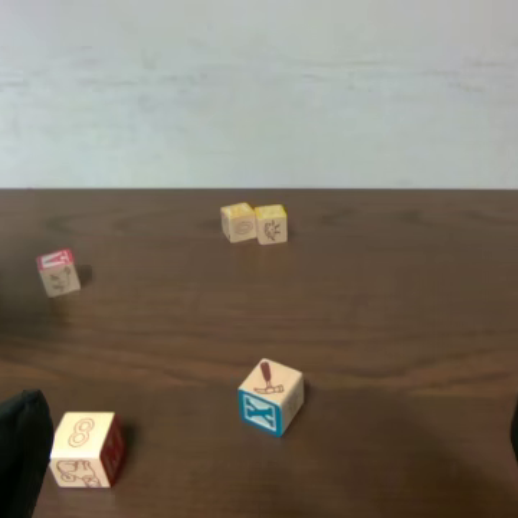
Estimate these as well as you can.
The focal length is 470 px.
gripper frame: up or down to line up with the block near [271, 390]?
down
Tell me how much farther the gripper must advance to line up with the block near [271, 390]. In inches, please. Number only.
5.9
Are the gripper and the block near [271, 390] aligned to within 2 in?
No.
